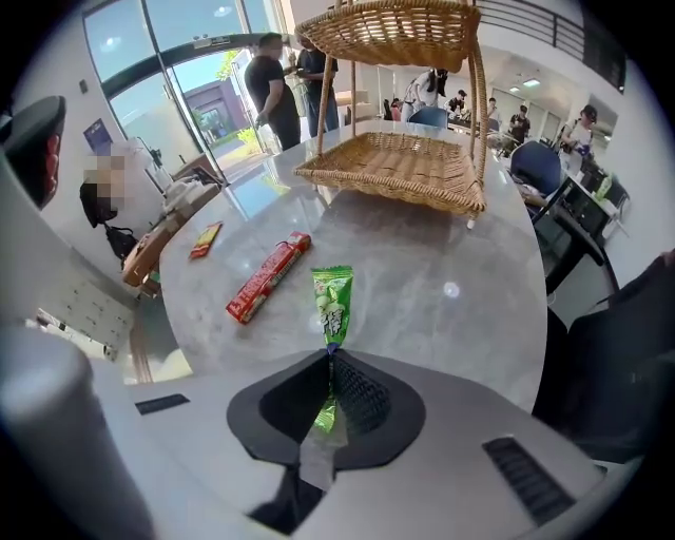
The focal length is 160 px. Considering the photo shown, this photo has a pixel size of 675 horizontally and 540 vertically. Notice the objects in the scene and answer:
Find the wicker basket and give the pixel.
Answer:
(396, 169)

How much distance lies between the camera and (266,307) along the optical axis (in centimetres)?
15.3

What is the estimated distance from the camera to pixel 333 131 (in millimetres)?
585

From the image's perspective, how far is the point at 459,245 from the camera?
155 mm

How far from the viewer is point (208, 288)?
0.579 ft

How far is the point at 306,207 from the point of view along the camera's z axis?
232 millimetres

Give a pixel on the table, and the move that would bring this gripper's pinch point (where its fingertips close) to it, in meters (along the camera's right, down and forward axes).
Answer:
[464, 306], offset (0.125, -0.021, 0.014)

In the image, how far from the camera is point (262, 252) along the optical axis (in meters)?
0.194

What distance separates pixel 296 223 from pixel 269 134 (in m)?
3.875

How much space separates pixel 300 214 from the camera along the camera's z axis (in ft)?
0.735

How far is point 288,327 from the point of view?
13.9 cm

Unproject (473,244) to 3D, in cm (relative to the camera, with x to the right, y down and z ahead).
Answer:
(16.4, -3.3, 15.2)

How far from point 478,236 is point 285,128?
1.761 m

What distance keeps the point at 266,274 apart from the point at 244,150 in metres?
3.726

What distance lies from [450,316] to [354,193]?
0.691 ft

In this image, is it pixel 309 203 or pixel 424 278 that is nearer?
pixel 424 278

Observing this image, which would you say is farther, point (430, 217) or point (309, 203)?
point (309, 203)

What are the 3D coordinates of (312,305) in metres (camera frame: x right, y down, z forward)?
(-0.020, 0.032, 0.147)

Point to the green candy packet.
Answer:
[332,301]

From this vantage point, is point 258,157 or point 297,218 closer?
point 297,218
